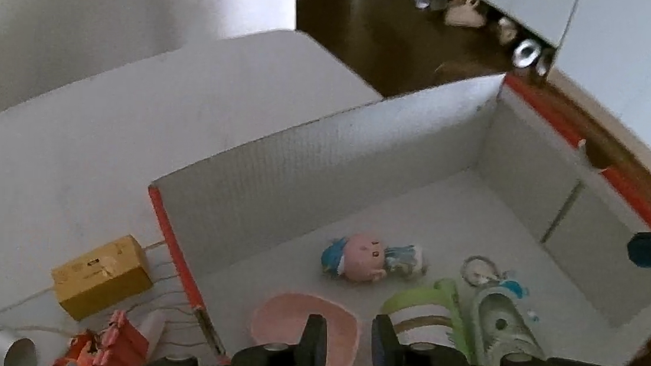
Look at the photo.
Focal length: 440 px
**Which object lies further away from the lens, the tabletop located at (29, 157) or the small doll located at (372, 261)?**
The tabletop is the farther one.

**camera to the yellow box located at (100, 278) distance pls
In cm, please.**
25.5 centimeters or so.

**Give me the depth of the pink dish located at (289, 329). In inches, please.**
Around 10.5 inches.

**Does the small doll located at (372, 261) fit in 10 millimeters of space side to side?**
no

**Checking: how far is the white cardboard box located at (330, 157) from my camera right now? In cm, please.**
Somewhere near 28.5 centimeters.

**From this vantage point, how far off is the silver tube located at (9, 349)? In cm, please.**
Estimated at 21.2 centimeters.

